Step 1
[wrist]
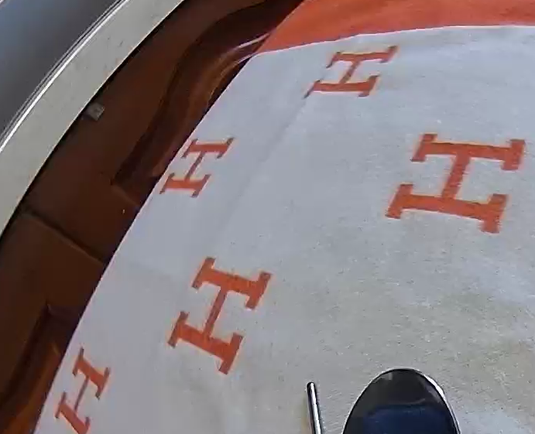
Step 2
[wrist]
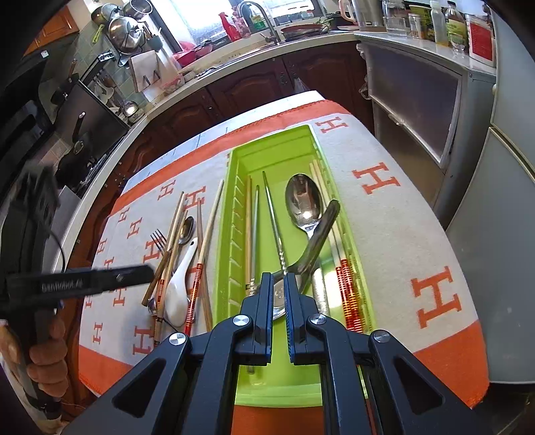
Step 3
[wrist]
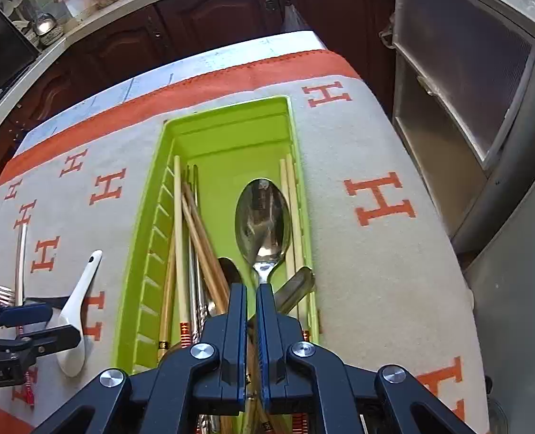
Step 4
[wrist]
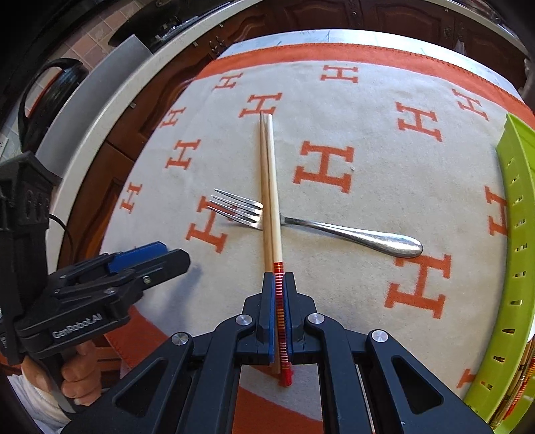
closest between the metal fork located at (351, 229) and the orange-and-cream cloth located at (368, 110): the metal fork
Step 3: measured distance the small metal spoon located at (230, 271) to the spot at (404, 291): 121 mm
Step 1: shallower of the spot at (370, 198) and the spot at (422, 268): the spot at (422, 268)
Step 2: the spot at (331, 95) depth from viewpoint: 816 mm
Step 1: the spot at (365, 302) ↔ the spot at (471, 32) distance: 162 mm
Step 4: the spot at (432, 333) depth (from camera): 96 mm
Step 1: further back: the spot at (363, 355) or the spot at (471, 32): the spot at (471, 32)
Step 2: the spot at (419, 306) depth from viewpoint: 136 mm
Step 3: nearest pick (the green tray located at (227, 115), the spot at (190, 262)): the spot at (190, 262)
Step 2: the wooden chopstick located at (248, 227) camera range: 239 mm
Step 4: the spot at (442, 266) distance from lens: 107 mm
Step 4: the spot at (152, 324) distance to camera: 167 mm
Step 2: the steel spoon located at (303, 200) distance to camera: 213 mm
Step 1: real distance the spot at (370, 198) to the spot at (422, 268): 44 mm
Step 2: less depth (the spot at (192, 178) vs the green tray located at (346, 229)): the green tray located at (346, 229)
